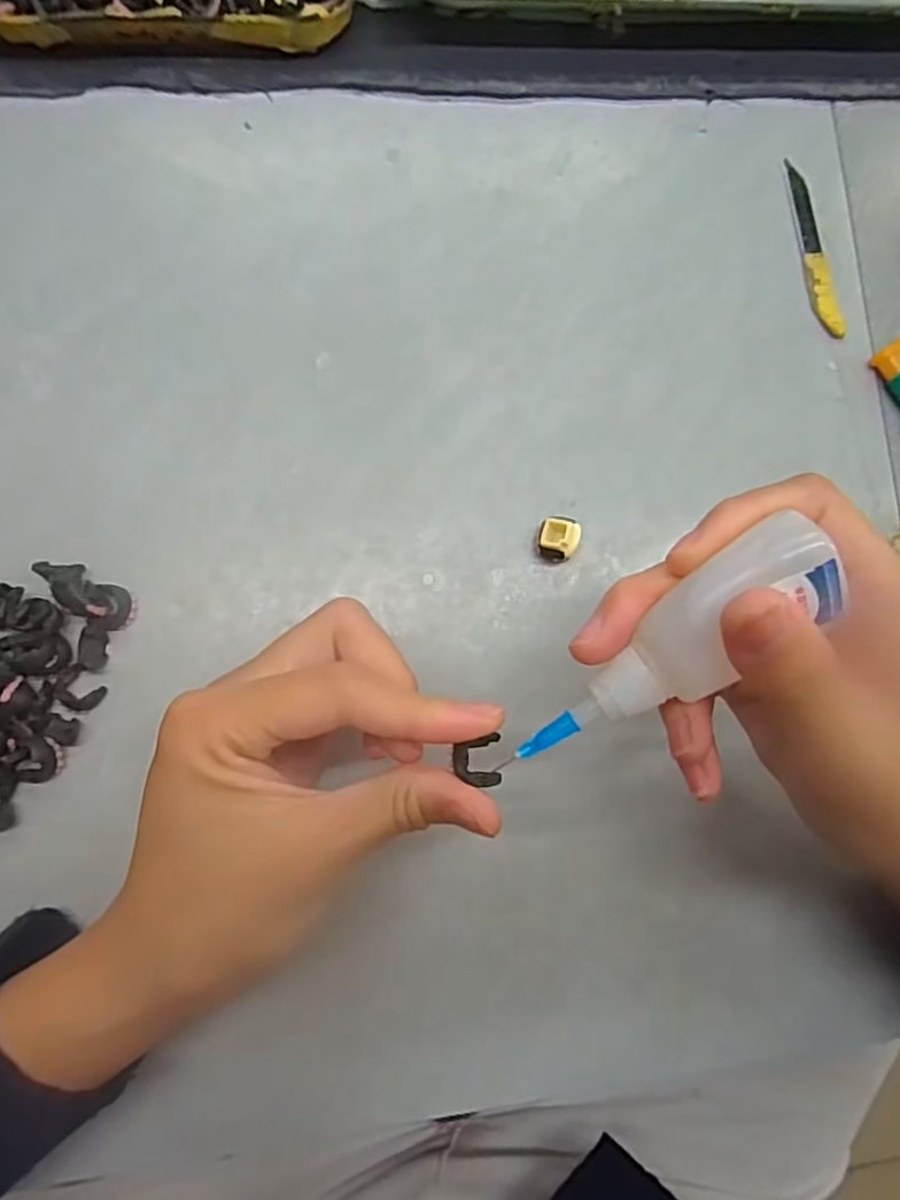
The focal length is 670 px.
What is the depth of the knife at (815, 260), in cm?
28.9
